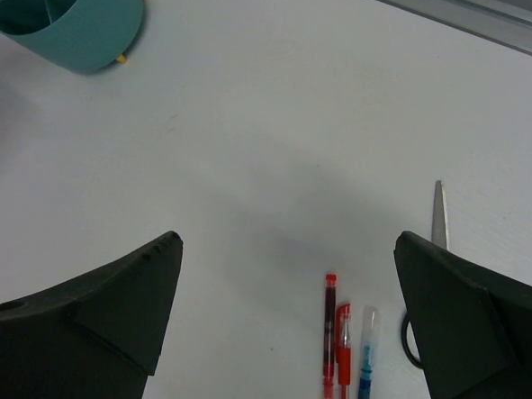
To be in line with the round teal plastic organiser cup, the fingertips should slide 0.220 metres left.
To grasp the blue pen, the jaws have to slide right.
The round teal plastic organiser cup lies ahead of the gripper tips, along the gripper axis, by 0.293 metres.
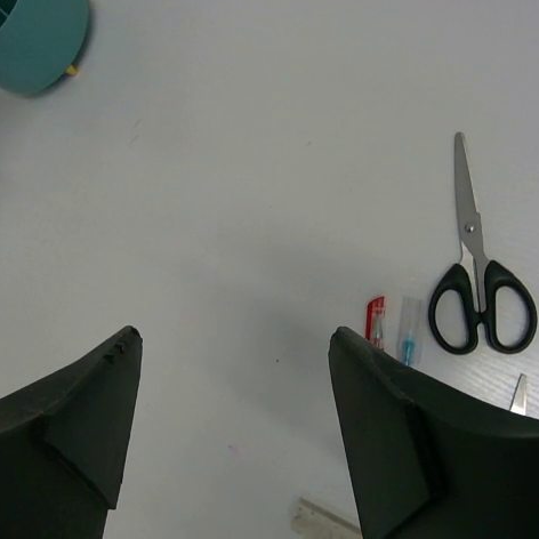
To be in line with the teal cup, the fingertips should slide 0.203 metres left.
The teal cup lies ahead of the gripper tips, along the gripper axis, by 0.356 metres.
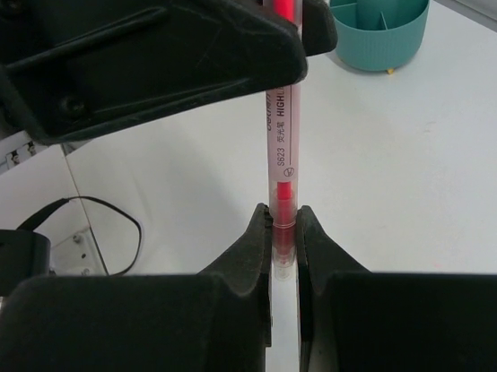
To be in line with the round teal plastic organiser cup, the fingertips should slide 0.135 metres right.
The round teal plastic organiser cup lies ahead of the gripper tips, along the gripper axis, by 0.414 metres.
